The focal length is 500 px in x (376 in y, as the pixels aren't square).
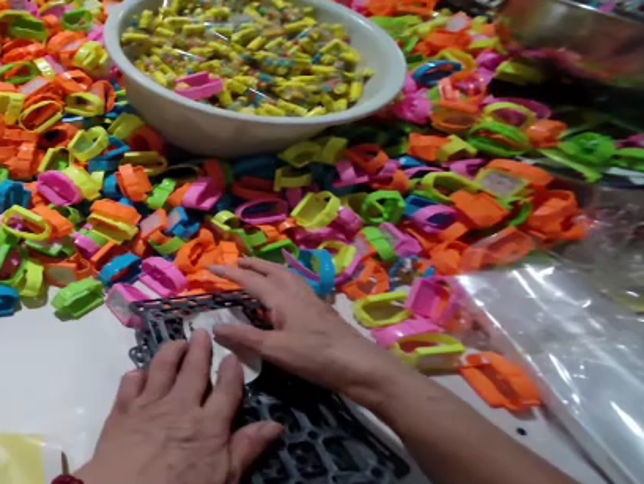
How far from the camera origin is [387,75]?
2.157ft

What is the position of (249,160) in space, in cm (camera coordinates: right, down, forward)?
(-8.2, -13.2, 63.1)

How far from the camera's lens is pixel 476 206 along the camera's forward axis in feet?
2.154

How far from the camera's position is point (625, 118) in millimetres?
828

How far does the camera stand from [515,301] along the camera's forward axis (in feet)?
1.985

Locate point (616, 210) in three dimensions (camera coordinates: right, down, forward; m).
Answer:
(0.259, -0.049, 0.661)

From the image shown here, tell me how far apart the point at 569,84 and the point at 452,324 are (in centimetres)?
47.3

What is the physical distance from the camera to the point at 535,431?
1.783 ft

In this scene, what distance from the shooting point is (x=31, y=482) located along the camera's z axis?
32.3cm

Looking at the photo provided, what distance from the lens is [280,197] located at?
630mm

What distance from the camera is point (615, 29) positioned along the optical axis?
71.1 cm

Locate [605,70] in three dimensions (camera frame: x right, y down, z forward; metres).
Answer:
(0.298, -0.269, 0.741)

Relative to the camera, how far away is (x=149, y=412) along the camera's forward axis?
0.339 m
